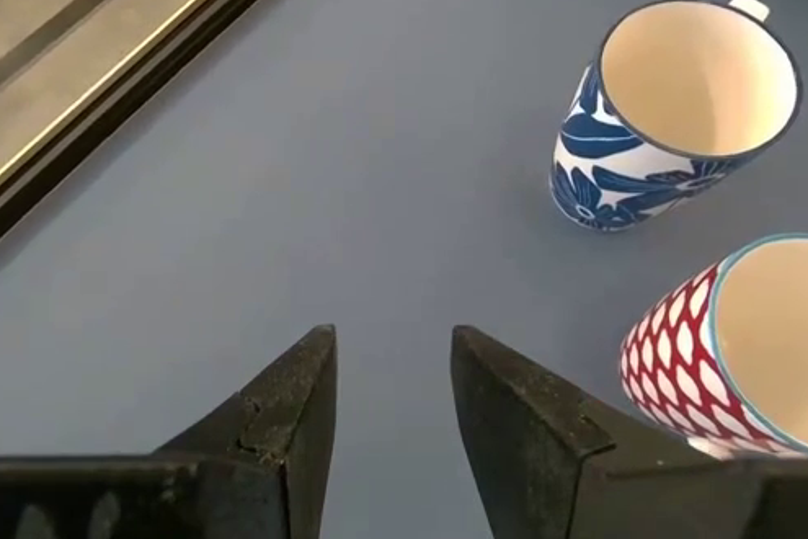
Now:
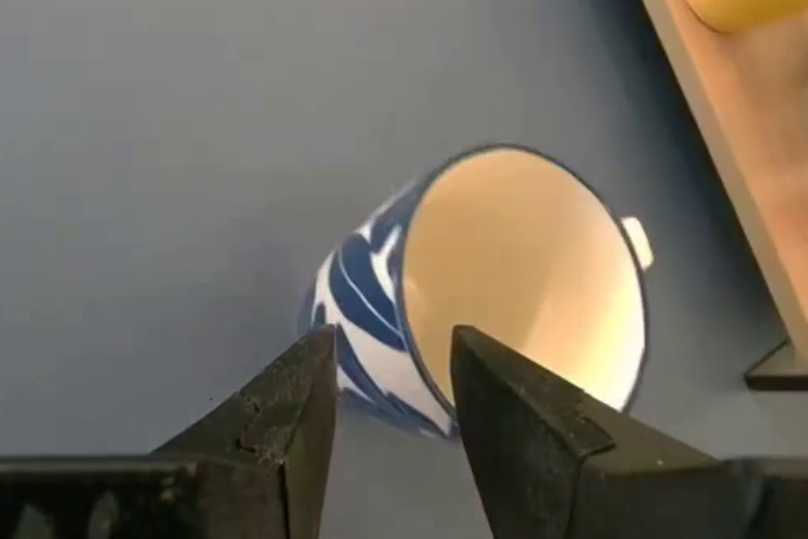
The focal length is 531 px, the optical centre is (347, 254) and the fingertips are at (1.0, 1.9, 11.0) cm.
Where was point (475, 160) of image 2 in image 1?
[628, 24]
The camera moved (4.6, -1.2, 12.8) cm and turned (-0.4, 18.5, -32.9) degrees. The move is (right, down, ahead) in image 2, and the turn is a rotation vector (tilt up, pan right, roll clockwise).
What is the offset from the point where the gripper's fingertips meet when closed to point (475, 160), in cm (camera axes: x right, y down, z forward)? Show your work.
In image 1: (628, 24)
Lens distortion: small, but the parallax is too slight for a reliable depth
Depth ≈ 14.0 cm
Right of the camera = (x - centre x) * depth / focal length = (475 - 347) * 14.0 / 531 = 3.4 cm
Down from the camera = (y - centre y) * depth / focal length = (160 - 254) * 14.0 / 531 = -2.5 cm
Offset = (right, down, depth) - fingertips = (3.4, -2.5, 14.0) - (1.0, 1.9, 11.0) = (2.4, -4.4, 3.0) cm
Between the fingers? no
